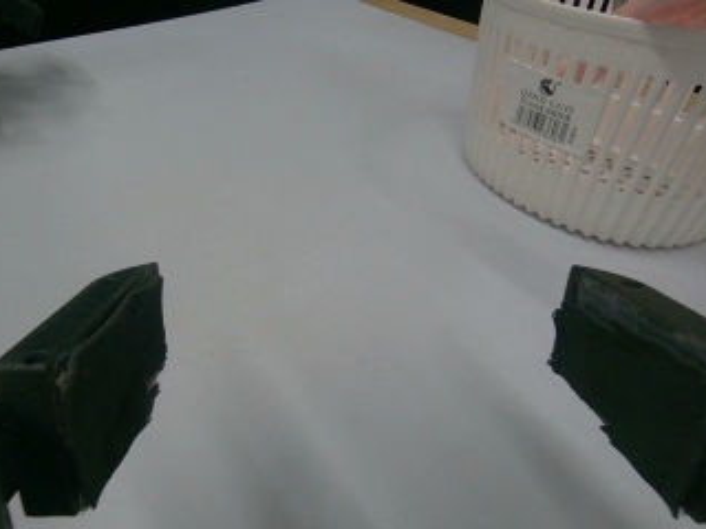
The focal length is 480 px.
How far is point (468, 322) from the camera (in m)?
0.201
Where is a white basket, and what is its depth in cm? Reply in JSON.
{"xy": [632, 146], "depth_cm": 20.0}
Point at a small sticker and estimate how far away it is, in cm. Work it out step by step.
Pixel: (552, 109)
Edges: (505, 93), (597, 124)
Apparent span = √((597 − 505)² + (124 − 93)²) = 97 px
True span ≈ 4.5 cm
Distance = focal length × true span / apparent span = 480 × 4.5 / 97 = 22.3 cm
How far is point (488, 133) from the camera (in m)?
0.256
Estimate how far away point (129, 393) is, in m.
0.077
